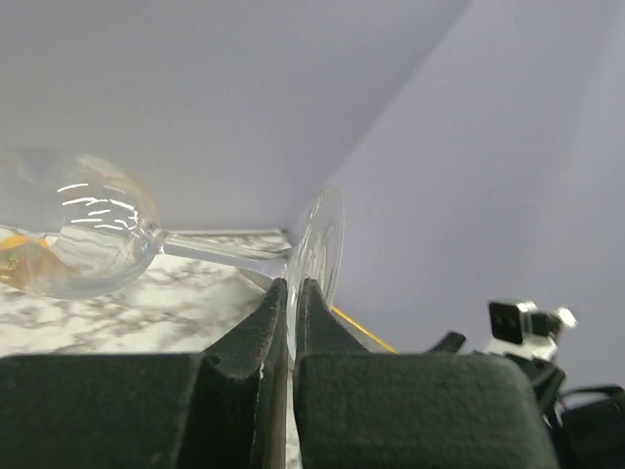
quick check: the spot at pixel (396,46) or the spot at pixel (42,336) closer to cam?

spot at pixel (42,336)

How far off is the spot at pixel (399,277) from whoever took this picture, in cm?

93.0

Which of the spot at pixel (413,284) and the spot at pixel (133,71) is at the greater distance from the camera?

spot at pixel (413,284)

